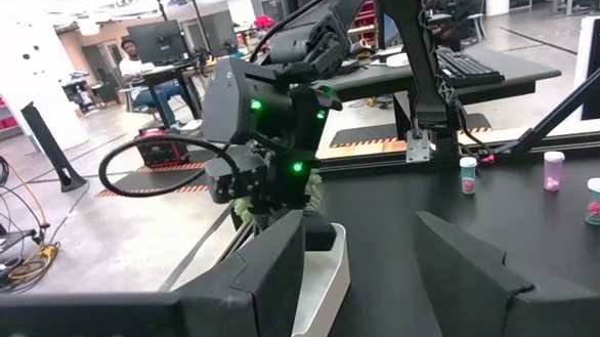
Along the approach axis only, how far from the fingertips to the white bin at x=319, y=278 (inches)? roughly 11.6 inches
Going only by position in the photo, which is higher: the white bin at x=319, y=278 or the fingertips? the fingertips
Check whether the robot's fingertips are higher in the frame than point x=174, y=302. yes
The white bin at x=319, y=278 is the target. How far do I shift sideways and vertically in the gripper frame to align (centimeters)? left by 2.7 centimeters and down by 25.7 centimeters
